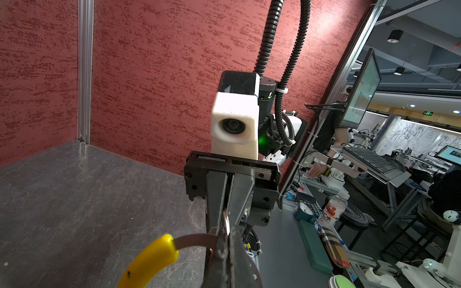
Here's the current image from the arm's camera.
- The monitor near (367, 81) lands on which side, right or left, if the image is flipped top-to-bottom?
= right
- With y measured upward from the image's bottom edge, which of the bottle near (336, 205) or the monitor comes first when sorting by y ascending?
= the bottle
- If a horizontal line swept down the image from its top edge, which would it touch first, the bottle near (336, 205) or the monitor?
= the monitor
- Which half of the photo, right or left, would you crop off to keep the monitor?
= left
